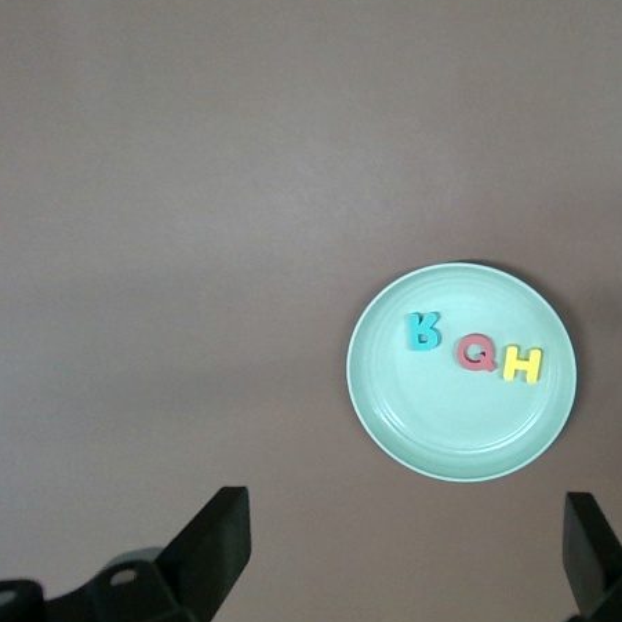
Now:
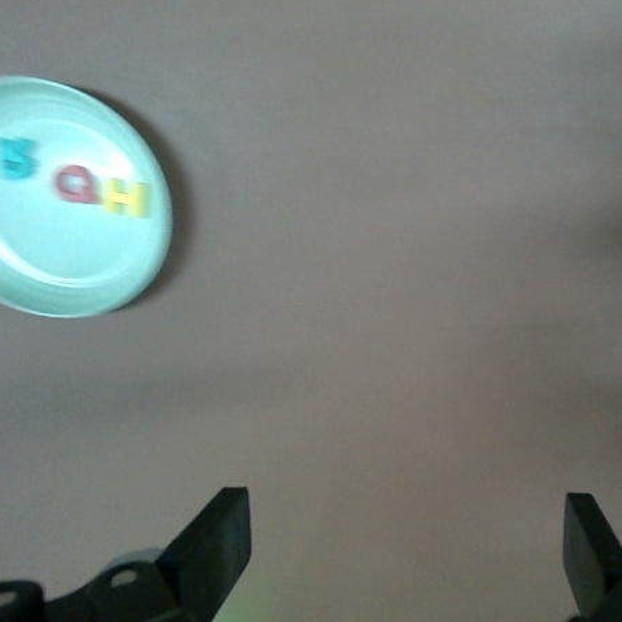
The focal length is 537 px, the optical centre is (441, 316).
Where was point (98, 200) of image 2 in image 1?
[496, 367]
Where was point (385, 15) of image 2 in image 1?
out of view
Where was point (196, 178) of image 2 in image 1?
[592, 340]
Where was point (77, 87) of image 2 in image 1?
[484, 261]
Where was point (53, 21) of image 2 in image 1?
[469, 203]
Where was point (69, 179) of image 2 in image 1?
[472, 348]
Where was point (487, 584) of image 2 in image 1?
out of view
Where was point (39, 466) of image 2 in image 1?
[411, 609]
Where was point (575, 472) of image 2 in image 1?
out of view
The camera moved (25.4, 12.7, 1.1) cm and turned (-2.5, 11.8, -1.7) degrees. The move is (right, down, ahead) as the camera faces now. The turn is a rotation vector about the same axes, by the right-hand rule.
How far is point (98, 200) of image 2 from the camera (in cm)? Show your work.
Same point in image 1: (496, 367)
Lens distortion: small
With the camera's turn undone = (496, 367) rotated by (2.5, -11.8, 1.7) degrees = (384, 343)
Parallax in x = 384 - 98 = 286 px
Pixels from centre = 384 - 441 = -57 px
Depth = (focal length * move right - pixels from centre * move ahead) / parallax = (537 * 25.4 - (-57) * 1.1) / 286 = (13639.8 - (-62.7)) / 286 = 13702.5 / 286 = 47.9 cm
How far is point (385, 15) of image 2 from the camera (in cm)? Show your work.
Same point in image 1: out of view, so can't triangulate
Estimated depth: about 45.7 cm
